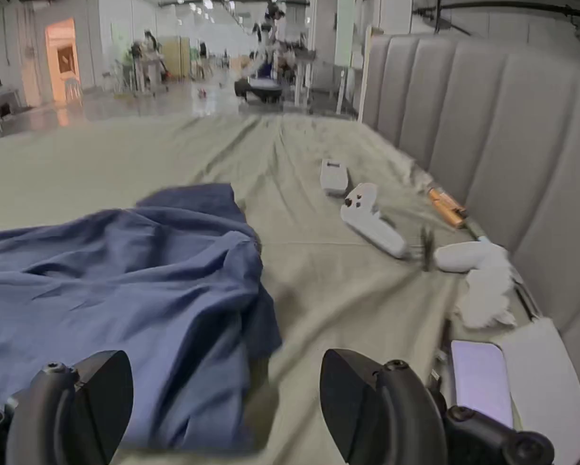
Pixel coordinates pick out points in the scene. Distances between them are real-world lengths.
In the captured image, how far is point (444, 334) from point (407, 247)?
15.0 centimetres

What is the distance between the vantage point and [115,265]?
25.5 centimetres

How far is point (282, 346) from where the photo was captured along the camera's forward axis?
23.0 cm

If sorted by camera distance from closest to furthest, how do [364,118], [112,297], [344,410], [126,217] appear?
[344,410] < [112,297] < [126,217] < [364,118]

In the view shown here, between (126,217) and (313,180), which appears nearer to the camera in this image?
(126,217)

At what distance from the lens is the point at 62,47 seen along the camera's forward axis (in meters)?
4.00

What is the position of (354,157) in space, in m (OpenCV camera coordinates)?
(0.167, -0.184, 0.652)

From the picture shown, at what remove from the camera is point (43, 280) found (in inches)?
8.03

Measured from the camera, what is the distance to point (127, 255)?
0.26m

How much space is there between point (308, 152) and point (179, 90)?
549.2 cm

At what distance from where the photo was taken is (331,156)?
2.070 ft

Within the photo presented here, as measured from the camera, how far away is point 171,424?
0.14 meters

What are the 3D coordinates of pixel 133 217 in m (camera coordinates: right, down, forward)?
(-0.192, -0.020, 0.294)

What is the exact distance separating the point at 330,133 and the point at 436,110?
34.5 cm

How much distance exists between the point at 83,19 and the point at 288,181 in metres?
7.76

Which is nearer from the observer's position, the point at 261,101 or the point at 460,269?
the point at 460,269

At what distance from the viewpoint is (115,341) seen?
7.06 inches
